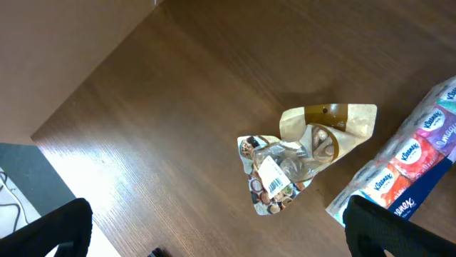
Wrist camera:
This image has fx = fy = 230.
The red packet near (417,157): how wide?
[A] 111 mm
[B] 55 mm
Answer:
[B]
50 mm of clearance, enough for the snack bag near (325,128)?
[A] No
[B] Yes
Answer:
[A]
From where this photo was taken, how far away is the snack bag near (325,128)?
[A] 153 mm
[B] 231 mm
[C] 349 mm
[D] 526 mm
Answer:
[C]
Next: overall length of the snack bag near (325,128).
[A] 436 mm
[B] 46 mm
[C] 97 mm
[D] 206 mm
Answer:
[D]
